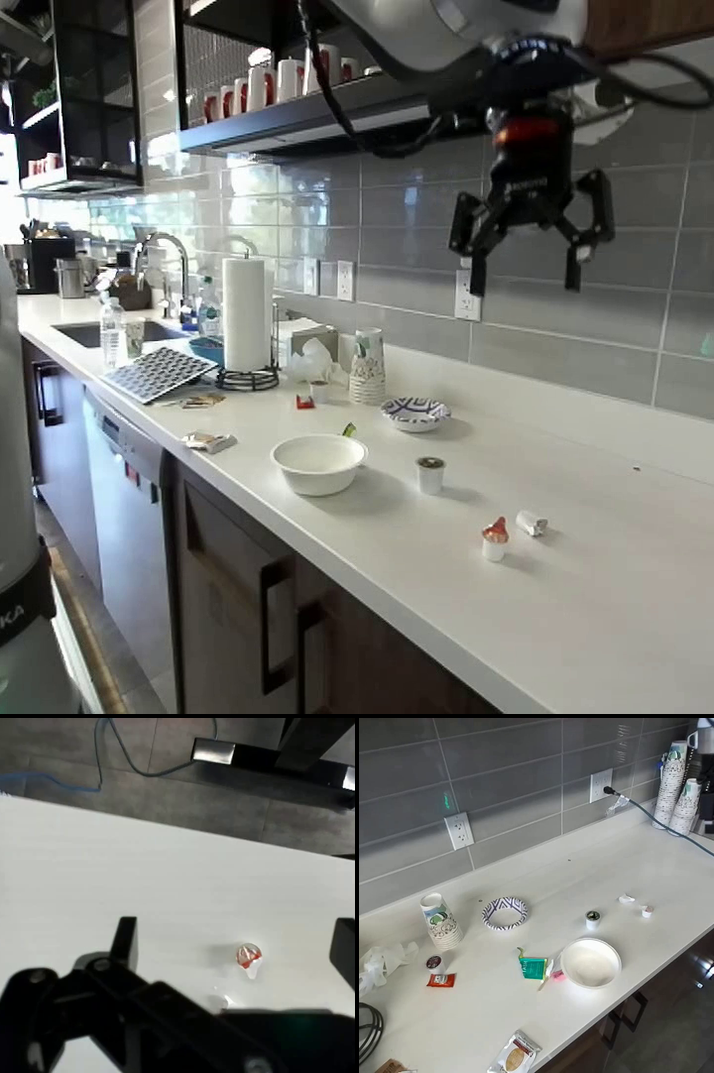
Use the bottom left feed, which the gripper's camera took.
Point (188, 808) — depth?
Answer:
133.2 centimetres
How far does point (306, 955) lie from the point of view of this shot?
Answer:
49.0 centimetres
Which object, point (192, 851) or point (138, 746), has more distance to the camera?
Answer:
point (138, 746)
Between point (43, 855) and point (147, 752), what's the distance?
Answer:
95.3 centimetres
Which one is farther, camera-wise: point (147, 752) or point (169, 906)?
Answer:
point (147, 752)
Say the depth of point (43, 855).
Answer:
51.6 centimetres
